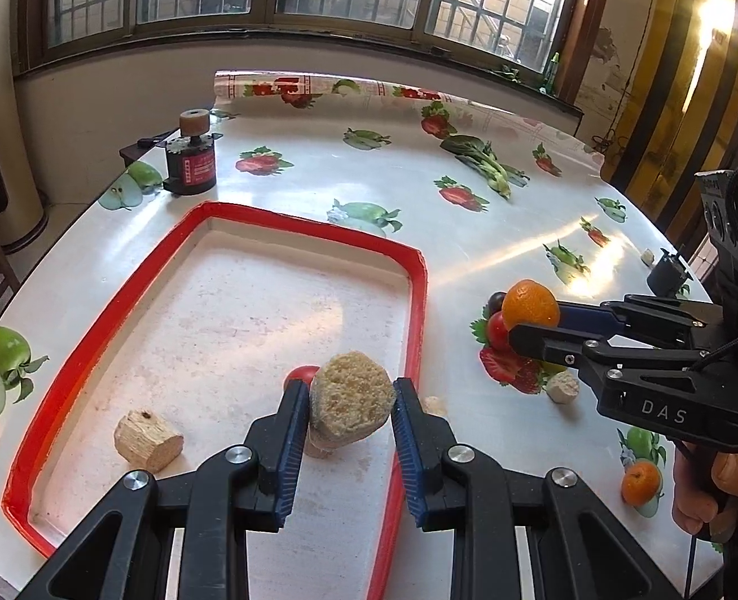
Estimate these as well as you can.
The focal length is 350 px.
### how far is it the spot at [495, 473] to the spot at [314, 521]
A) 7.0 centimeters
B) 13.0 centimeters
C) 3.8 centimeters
B

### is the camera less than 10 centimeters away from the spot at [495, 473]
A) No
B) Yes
B

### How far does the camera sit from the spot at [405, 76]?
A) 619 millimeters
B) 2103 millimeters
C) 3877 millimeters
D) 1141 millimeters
D

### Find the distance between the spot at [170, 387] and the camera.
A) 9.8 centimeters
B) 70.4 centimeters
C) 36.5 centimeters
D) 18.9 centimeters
D

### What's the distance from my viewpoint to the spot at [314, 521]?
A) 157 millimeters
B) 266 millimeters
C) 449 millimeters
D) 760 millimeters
A

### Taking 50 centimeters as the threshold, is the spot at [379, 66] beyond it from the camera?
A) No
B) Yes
B

